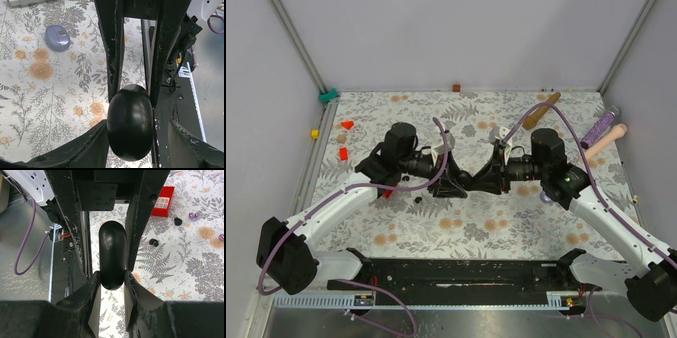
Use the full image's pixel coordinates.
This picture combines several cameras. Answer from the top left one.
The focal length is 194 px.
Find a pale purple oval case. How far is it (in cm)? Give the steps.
Location: (57, 38)
Opposite edges: (57, 25), (57, 52)
Size in the image = 52 − 25 = 27 px
Physical size ≈ 6.1 cm
Depth = focal length × physical size / size in the image = 194 × 6.1 / 27 = 43.8 cm
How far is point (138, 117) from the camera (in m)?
0.10
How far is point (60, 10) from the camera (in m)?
0.49
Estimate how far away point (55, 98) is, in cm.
38.8
